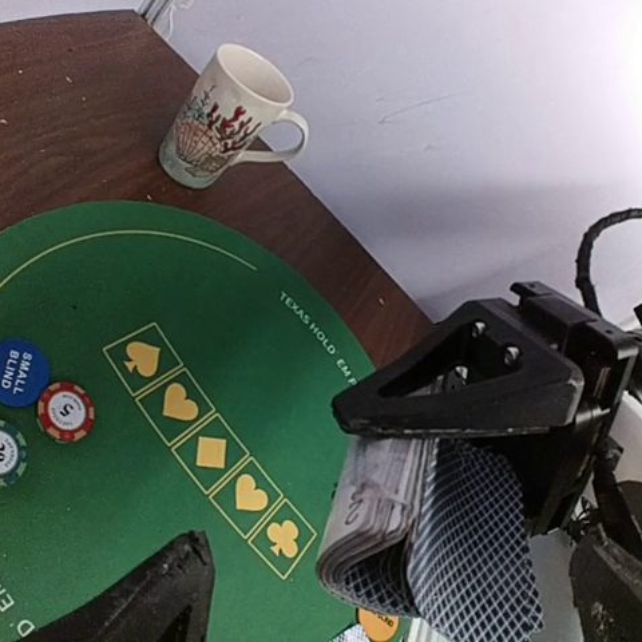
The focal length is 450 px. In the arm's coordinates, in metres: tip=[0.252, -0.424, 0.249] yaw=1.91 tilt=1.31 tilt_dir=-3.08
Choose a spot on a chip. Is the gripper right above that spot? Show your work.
Chip: at (64, 407)
Where the gripper would land: (127, 602)
Gap right in the image ≈ -0.081 m
Gap up in the image ≈ 0.103 m
Image right, in the arm's axes = (cos(yaw), sin(yaw)) = (cos(1.91), sin(1.91)) = (-0.333, 0.943)
Image up, in the arm's axes = (-sin(yaw), cos(yaw)) = (-0.943, -0.333)
Move = gap right · image right + gap up · image up = -0.081 · (-0.333, 0.943) + 0.103 · (-0.943, -0.333) = (-0.070, -0.111) m
Goal = tip + move = (0.252, -0.424) + (-0.070, -0.111) = (0.182, -0.535) m
Length of the move = √((-0.070)² + (-0.111)²) = 0.131 m
Lined up (within 0.02 m)? 0.131 ≥ 0.02, so no
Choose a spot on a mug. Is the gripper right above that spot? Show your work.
Mug: at (240, 96)
Where the gripper would land: (127, 602)
Gap right in the image ≈ -0.096 m (measured parallel to the ground, though from here the point appears right of the landing spot)
Gap up in the image ≈ 0.367 m
Image right, in the arm's axes = (cos(yaw), sin(yaw)) = (cos(1.91), sin(1.91)) = (-0.333, 0.943)
Image up, in the arm's axes = (-sin(yaw), cos(yaw)) = (-0.943, -0.333)
Move = gap right · image right + gap up · image up = -0.096 · (-0.333, 0.943) + 0.367 · (-0.943, -0.333) = (-0.314, -0.213) m
Goal = tip + move = (0.252, -0.424) + (-0.314, -0.213) = (-0.062, -0.637) m
Length of the move = √((-0.314)² + (-0.213)²) = 0.379 m
Lined up (within 0.02 m)? 0.379 ≥ 0.02, so no
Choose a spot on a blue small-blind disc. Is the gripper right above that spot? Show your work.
Blue small-blind disc: at (15, 361)
Where the gripper would land: (127, 602)
Gap right in the image ≈ -0.127 m
Gap up in the image ≈ 0.115 m
Image right, in the arm's axes = (cos(yaw), sin(yaw)) = (cos(1.91), sin(1.91)) = (-0.333, 0.943)
Image up, in the arm's axes = (-sin(yaw), cos(yaw)) = (-0.943, -0.333)
Move = gap right · image right + gap up · image up = -0.127 · (-0.333, 0.943) + 0.115 · (-0.943, -0.333) = (-0.066, -0.158) m
Goal = tip + move = (0.252, -0.424) + (-0.066, -0.158) = (0.186, -0.582) m
Length of the move = √((-0.066)² + (-0.158)²) = 0.171 m
Lined up (within 0.02 m)? 0.171 ≥ 0.02, so no
